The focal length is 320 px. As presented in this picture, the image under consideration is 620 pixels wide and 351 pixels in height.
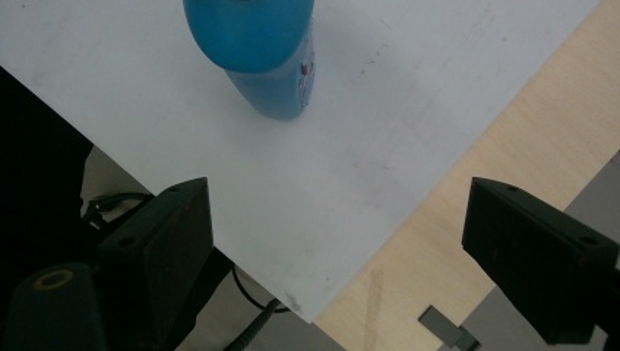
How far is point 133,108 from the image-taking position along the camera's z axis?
28.3cm

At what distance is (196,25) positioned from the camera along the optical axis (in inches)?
4.58

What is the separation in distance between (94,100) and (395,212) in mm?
289

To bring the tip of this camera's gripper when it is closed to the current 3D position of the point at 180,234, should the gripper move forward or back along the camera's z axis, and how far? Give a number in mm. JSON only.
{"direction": "back", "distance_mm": 34}

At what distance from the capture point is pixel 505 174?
0.303 metres

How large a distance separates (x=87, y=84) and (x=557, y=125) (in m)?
0.437

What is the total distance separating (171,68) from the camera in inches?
11.05

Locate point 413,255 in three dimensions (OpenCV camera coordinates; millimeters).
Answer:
(100, 78, 307)

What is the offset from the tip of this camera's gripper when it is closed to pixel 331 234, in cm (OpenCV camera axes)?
(1.1, 4.7, 17.5)

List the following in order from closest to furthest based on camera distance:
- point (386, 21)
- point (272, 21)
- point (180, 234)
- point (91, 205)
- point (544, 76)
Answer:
1. point (180, 234)
2. point (272, 21)
3. point (386, 21)
4. point (544, 76)
5. point (91, 205)

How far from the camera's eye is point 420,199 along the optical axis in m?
0.285

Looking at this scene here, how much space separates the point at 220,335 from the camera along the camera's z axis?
1040 millimetres

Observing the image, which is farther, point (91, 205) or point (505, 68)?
point (91, 205)

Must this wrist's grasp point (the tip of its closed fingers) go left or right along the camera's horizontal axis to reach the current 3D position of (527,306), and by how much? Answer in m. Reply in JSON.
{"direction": "right", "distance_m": 0.043}

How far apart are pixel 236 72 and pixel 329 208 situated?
179 mm

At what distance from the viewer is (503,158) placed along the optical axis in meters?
0.302

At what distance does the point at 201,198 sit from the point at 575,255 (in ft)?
0.293

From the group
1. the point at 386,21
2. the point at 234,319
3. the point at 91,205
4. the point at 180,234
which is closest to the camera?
the point at 180,234

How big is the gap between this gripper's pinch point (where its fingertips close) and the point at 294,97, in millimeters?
110

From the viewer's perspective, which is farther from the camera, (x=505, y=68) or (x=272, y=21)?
(x=505, y=68)

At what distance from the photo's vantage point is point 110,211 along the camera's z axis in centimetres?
90.7

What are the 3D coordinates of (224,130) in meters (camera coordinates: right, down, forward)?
(-0.076, -0.039, 0.283)

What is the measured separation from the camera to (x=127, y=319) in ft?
0.217

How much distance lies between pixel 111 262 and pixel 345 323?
0.950 ft

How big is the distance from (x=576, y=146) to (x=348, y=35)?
0.242 meters

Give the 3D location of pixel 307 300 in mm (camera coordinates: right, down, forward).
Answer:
(-2, 115, 290)
